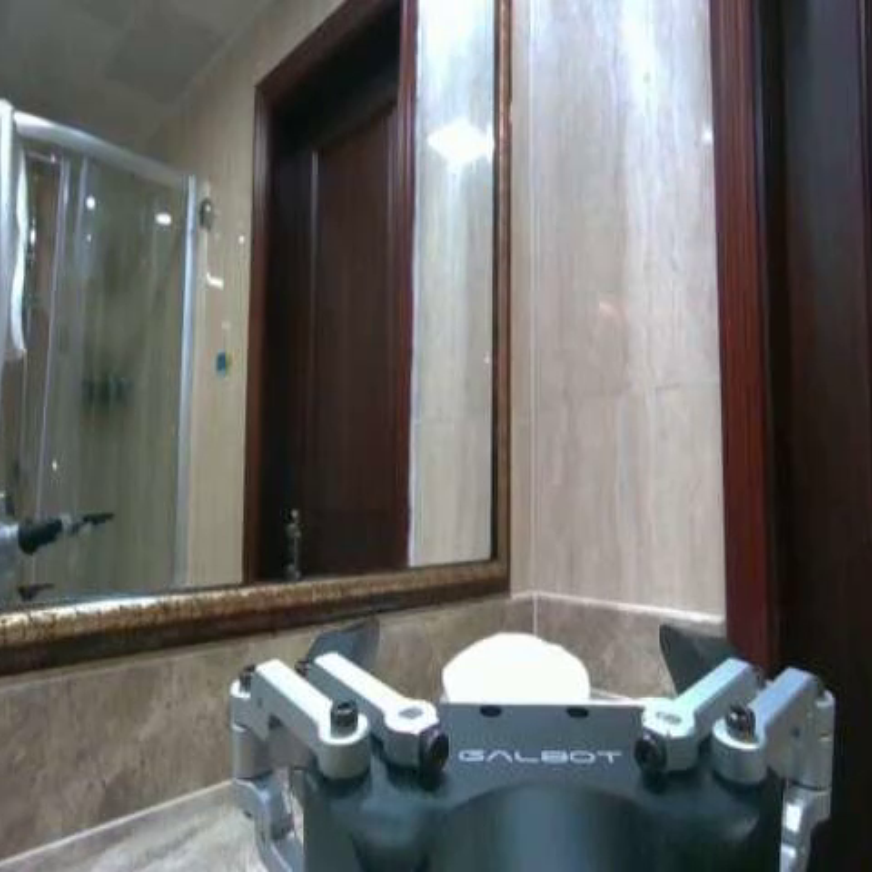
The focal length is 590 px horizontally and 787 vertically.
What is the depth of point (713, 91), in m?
0.960
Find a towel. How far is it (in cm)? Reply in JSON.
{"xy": [515, 671], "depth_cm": 84.3}
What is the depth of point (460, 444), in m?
1.309
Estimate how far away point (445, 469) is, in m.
1.327
